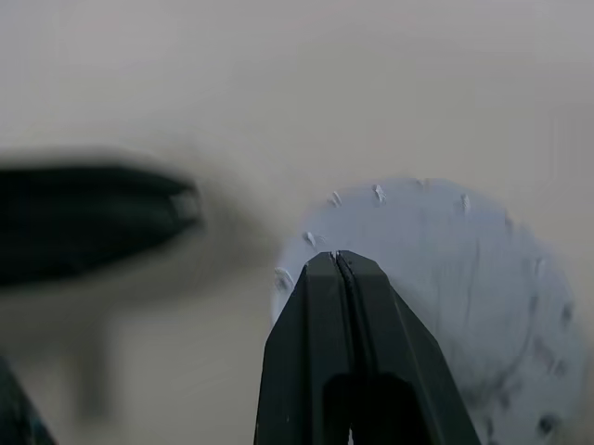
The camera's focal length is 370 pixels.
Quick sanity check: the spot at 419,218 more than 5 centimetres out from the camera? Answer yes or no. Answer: Yes.
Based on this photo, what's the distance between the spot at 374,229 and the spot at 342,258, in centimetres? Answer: 2.3
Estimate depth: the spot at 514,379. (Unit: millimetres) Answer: 88
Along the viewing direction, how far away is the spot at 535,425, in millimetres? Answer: 87
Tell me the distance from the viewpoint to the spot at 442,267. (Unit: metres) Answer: 0.101
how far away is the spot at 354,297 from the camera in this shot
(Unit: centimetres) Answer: 7.1
